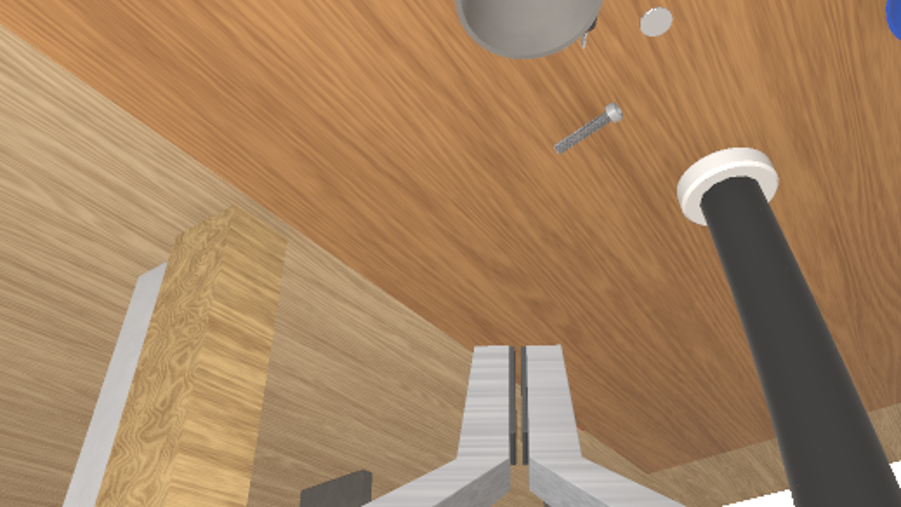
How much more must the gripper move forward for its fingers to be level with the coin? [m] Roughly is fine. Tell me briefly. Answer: About 0.36 m along the axis.
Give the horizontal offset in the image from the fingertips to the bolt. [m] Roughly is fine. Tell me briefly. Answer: About 0.06 m to the right.
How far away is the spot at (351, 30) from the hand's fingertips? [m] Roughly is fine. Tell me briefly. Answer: About 0.37 m.
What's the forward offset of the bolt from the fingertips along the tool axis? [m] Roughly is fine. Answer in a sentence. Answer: That'd be 0.37 m.
